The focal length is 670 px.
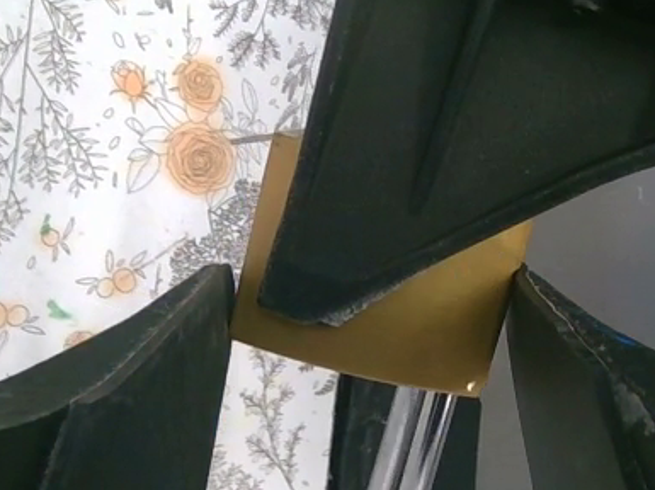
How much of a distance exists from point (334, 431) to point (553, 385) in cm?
33.3

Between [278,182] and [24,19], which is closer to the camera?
[278,182]

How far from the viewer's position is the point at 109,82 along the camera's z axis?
34.9 cm

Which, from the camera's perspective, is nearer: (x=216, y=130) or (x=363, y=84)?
(x=363, y=84)

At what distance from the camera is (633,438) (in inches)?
2.95

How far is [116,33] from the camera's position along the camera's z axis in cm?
35.0

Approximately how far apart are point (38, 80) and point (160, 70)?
6.2 centimetres

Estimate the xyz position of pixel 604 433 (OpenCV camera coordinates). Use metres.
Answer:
(0.036, 0.024, 0.084)

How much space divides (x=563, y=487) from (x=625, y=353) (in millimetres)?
25

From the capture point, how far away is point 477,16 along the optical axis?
0.107m

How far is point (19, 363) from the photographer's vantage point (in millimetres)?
326

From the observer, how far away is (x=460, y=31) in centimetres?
11.0

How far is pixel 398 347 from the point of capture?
141 millimetres

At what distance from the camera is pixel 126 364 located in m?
0.093

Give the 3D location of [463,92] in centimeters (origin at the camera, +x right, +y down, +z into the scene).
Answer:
(2.3, -2.6, 11.2)

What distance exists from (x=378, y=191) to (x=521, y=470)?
0.464m

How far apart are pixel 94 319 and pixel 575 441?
0.955ft

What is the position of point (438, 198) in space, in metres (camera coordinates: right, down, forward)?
(0.020, -0.008, 0.119)

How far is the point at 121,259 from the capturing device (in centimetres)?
35.2

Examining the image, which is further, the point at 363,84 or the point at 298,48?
the point at 298,48

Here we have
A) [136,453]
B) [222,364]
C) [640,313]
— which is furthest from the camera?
[640,313]

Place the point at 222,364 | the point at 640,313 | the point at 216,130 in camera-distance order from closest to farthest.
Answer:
the point at 222,364 < the point at 216,130 < the point at 640,313

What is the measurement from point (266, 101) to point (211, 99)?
0.035 m
